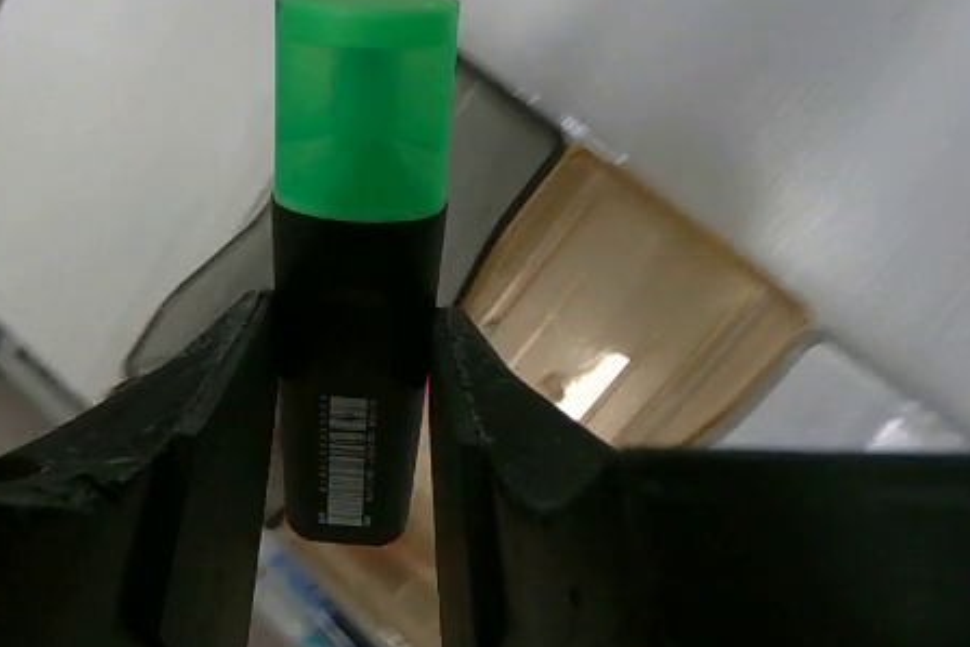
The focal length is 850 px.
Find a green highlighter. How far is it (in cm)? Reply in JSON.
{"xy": [366, 53], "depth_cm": 11.1}
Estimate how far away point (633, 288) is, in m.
0.296
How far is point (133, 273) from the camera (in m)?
0.371
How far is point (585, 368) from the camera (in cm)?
30.4
